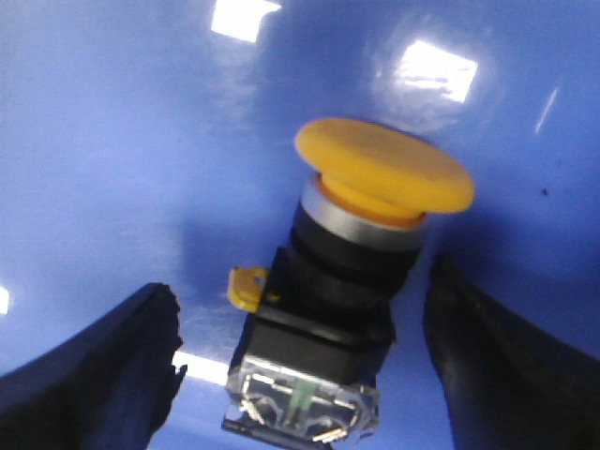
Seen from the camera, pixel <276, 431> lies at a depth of 11.5 cm.
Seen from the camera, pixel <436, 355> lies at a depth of 11.3 cm.
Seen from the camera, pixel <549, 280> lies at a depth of 12.4 cm.
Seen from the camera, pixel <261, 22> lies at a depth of 11.0 cm.
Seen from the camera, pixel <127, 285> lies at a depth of 13.7 cm.
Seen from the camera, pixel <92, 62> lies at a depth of 11.7 cm.
